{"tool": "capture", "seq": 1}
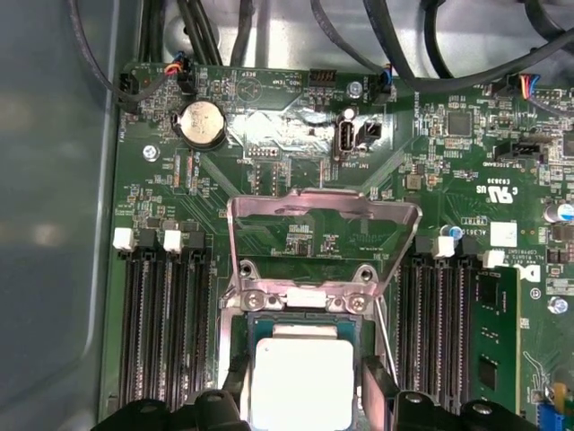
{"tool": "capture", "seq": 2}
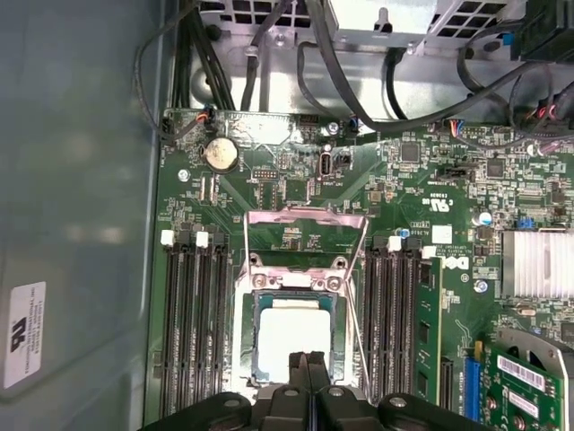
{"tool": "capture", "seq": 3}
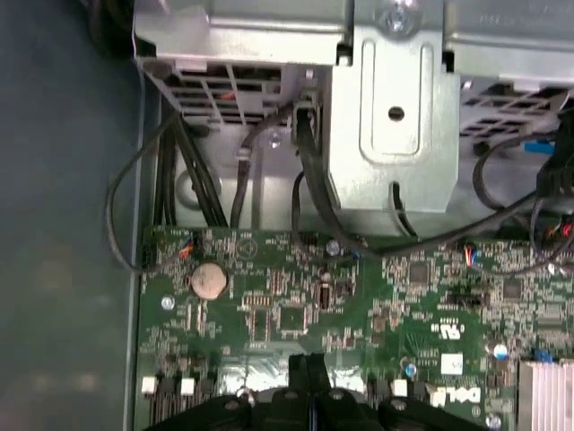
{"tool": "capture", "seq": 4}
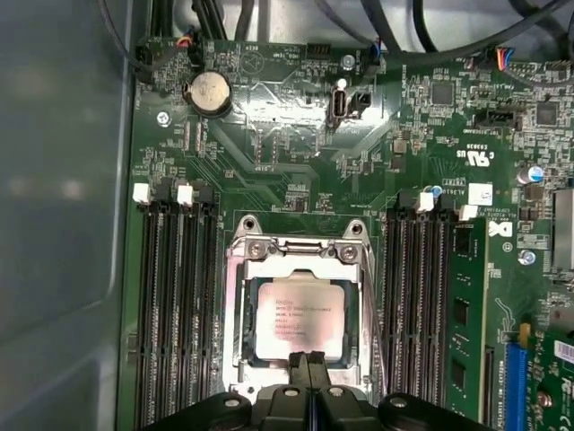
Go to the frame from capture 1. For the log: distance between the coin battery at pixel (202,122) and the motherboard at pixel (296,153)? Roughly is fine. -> around 46 mm
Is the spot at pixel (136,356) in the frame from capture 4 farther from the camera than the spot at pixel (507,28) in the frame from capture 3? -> yes
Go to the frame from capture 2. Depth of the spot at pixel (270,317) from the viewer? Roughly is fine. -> around 217 mm
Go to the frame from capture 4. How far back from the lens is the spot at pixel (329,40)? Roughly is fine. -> around 202 mm
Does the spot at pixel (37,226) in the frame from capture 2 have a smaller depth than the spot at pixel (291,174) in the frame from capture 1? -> yes
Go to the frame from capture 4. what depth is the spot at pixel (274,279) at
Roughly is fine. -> around 178 mm
